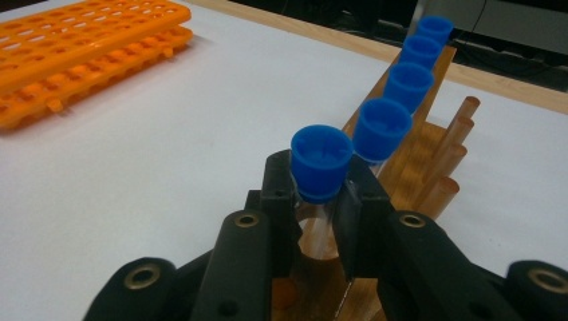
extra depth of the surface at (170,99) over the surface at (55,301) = 5.5 inches
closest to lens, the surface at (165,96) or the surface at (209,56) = the surface at (165,96)
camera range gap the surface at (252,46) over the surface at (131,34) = 3.5 inches
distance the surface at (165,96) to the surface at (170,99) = 0.3 inches
